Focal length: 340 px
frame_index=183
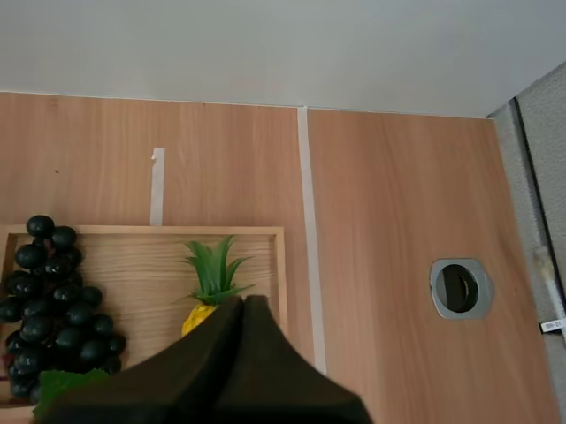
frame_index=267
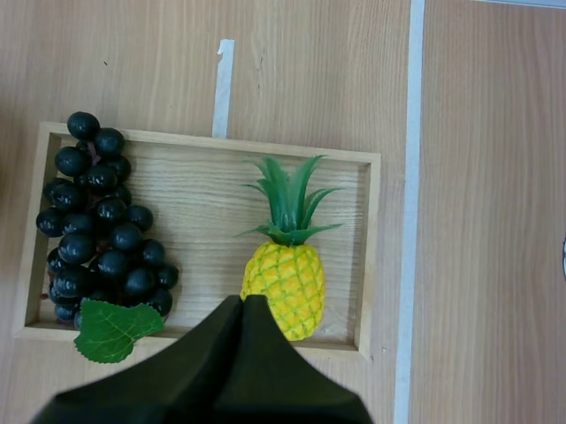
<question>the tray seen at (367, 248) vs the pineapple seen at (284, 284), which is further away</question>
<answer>The tray</answer>
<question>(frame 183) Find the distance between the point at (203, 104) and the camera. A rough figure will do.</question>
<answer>40 centimeters</answer>
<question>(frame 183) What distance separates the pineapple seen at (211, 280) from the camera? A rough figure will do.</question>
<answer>30 centimeters</answer>
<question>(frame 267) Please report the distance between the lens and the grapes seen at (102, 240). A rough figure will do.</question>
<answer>24 centimeters</answer>
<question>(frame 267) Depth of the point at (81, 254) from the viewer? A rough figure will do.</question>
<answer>21 centimeters</answer>
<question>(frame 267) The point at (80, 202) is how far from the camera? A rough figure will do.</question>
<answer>23 centimeters</answer>
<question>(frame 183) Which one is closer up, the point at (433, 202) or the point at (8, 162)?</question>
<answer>The point at (8, 162)</answer>
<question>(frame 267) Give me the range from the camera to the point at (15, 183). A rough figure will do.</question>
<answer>28 centimeters</answer>
